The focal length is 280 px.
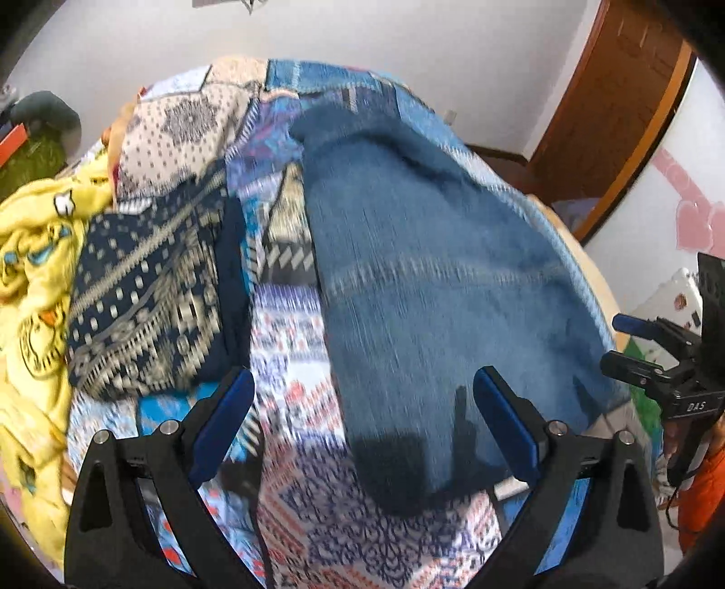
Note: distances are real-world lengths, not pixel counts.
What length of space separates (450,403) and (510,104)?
206.6cm

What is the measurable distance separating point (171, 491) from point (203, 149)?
45.0 centimetres

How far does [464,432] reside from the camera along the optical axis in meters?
0.12

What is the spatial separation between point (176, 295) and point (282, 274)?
95 millimetres

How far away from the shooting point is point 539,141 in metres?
1.60

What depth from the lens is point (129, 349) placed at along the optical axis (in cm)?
17.2

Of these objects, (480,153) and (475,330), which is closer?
(475,330)

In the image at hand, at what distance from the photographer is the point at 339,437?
171mm

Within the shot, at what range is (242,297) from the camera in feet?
0.65

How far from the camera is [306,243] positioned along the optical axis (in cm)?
21.1

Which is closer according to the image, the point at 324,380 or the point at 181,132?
the point at 324,380

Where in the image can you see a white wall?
(408, 32)

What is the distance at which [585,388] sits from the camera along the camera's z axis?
0.15m

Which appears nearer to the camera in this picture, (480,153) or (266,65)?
(266,65)

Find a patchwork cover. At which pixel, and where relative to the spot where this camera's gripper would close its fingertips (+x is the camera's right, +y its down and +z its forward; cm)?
[290, 344], offset (-5.2, 0.3, 6.4)

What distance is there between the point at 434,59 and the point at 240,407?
65.20 inches

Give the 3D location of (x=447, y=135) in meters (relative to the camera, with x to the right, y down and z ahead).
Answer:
(0.199, -0.371, 0.560)

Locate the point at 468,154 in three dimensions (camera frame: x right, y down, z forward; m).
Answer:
(0.232, -0.303, 0.527)

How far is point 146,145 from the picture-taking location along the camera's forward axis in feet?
0.93
